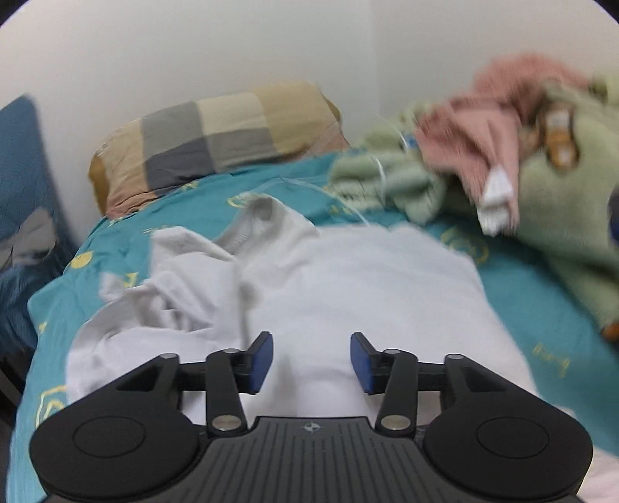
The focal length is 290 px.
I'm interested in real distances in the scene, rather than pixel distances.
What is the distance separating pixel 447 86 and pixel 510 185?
2.569ft

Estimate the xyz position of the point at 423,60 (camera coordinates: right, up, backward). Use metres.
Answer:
(0.393, 0.741, -0.767)

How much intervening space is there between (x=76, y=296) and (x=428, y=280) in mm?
405

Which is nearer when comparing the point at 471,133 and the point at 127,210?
the point at 471,133

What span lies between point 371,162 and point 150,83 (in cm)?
80.3

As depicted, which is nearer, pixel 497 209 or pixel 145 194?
pixel 497 209

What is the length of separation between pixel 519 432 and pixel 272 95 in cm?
87.1

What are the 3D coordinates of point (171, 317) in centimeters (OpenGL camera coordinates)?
(-9.8, -3.3, -18.1)

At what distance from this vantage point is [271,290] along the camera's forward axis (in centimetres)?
22.0

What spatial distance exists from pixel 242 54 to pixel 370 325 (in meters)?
1.017

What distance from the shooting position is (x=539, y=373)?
163 mm

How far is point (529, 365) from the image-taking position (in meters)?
0.172

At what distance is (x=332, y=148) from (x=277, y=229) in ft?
1.775

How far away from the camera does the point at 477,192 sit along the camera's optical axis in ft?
0.896

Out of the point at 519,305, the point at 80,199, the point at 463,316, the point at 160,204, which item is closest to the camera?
the point at 463,316

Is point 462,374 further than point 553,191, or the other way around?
point 553,191

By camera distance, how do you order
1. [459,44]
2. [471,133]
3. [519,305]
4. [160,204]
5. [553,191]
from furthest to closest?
[459,44]
[160,204]
[471,133]
[519,305]
[553,191]

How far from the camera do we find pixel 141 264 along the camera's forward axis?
33.2cm

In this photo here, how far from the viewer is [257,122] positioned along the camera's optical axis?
2.216ft

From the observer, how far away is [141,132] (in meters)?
0.607

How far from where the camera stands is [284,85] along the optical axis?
0.747 metres

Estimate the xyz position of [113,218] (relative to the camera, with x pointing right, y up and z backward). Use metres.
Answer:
(-0.451, 0.117, -0.532)

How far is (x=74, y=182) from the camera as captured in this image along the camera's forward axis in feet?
2.374
